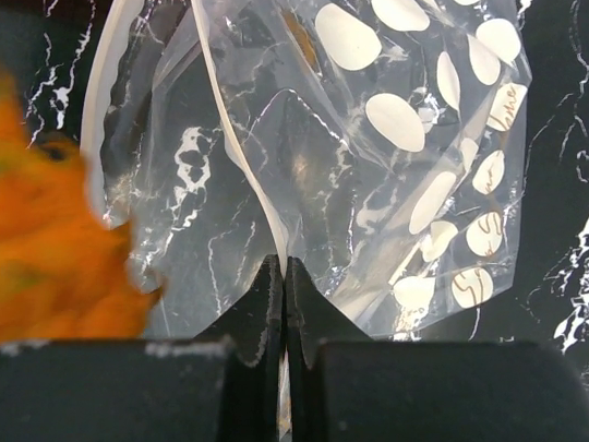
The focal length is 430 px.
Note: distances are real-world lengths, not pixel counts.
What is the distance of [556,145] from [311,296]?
0.273 m

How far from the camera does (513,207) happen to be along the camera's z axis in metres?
0.304

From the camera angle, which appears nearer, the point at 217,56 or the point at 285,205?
the point at 217,56

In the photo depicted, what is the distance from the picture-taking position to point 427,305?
0.308 meters

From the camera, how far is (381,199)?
0.285 m

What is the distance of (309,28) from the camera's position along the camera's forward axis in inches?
10.20

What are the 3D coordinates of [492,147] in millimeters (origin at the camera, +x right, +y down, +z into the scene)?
(136, -50, 292)

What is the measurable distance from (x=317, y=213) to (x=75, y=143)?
0.166 meters

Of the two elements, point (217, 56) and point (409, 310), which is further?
point (409, 310)

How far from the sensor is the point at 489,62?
0.280 m

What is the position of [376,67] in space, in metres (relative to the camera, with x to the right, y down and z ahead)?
(0.053, -0.098, 0.270)

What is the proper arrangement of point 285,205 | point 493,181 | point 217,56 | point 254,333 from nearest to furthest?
point 254,333
point 217,56
point 285,205
point 493,181

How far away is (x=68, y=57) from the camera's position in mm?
266

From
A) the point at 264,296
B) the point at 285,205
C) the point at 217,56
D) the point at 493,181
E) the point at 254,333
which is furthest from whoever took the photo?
the point at 493,181

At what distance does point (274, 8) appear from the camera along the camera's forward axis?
25.1 cm

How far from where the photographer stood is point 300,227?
278 millimetres

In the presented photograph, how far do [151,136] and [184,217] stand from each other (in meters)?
0.058

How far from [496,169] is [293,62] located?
0.516 ft

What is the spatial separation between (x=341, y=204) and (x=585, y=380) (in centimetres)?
24.4

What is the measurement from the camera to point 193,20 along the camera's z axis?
248mm

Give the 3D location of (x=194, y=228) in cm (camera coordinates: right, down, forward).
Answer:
(-6.9, 0.5, 29.3)

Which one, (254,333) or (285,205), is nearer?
(254,333)

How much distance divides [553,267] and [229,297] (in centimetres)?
23.8
